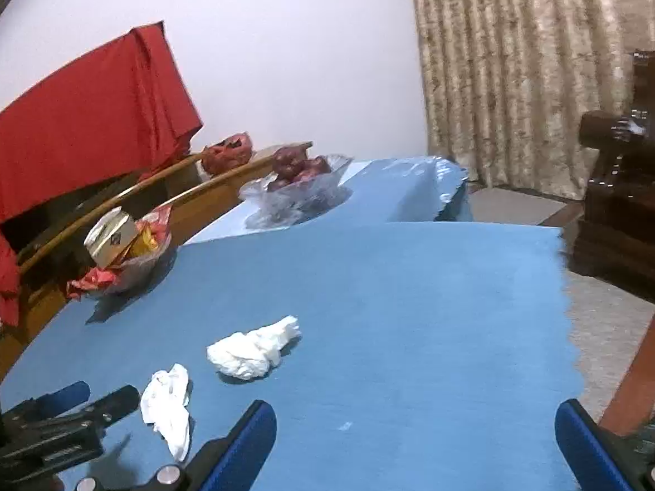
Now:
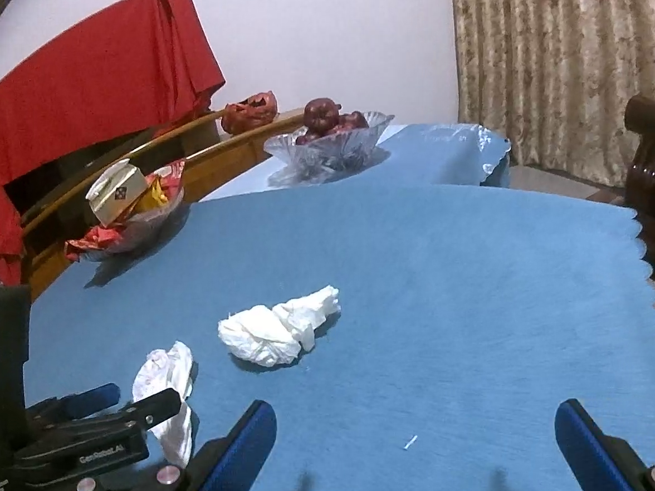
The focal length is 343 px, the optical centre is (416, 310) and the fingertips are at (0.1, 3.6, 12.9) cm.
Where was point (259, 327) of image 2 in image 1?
[238, 349]
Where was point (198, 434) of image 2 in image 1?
[194, 435]
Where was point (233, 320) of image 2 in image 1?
[218, 345]
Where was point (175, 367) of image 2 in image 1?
[175, 384]
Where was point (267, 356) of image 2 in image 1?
[245, 371]
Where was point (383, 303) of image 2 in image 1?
[336, 325]
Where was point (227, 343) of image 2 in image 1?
[214, 362]
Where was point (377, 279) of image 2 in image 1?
[332, 305]
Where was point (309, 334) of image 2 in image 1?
[276, 353]
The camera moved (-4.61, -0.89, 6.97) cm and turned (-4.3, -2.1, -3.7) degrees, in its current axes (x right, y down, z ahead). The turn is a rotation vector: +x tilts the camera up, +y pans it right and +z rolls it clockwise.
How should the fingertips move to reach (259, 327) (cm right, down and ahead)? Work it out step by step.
Match in image 1: (238, 349)
Lens distortion: too large to triangulate
Estimated depth ≈ 22.7 cm
Right of the camera ≈ -11.2 cm
Down from the camera ≈ 1.2 cm
From the fingertips = (right, down, depth) - fingertips = (-11.2, 1.2, 22.7) - (0.1, 3.6, 12.9) = (-11.3, -2.4, 9.8) cm
Between the fingers? no
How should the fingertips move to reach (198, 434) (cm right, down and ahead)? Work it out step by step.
Match in image 1: (194, 435)
Lens distortion: large, but it has little effect on this depth
Without the rotation = (194, 435) rotated by (4.3, 2.1, 3.7) degrees = (210, 391)
Disparity in y = 391 - 434 = -43 px
Pixels from centre = 391 - 310 = 81 px
Depth = (focal length × move down - pixels from centre × move ahead) / disparity = (343 × (-0.89) - 81 × 6.97) / (-43) = (-305.27 - 564.57) / (-43) = -869.84 / (-43) = 20.2 cm
Right of the camera ≈ -16.1 cm
Down from the camera ≈ 9.1 cm
From the fingertips = (right, down, depth) - fingertips = (-16.1, 9.1, 20.2) - (0.1, 3.6, 12.9) = (-16.2, 5.5, 7.3) cm
Between the fingers? no
